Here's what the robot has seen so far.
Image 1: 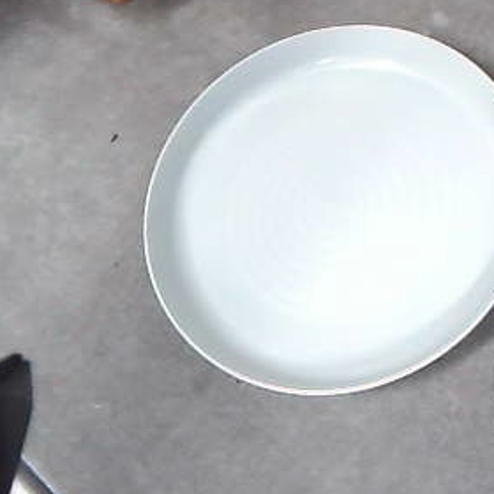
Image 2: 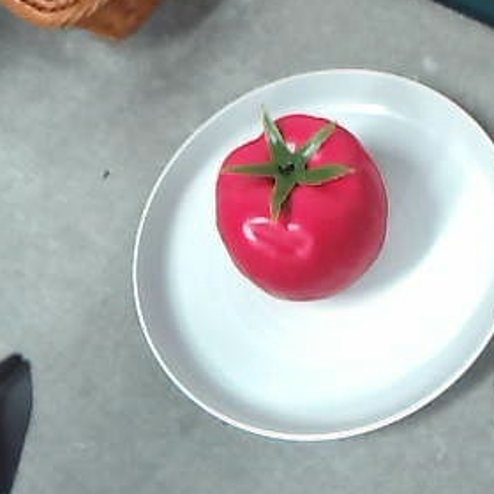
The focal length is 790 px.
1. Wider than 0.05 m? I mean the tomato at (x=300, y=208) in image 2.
Yes.
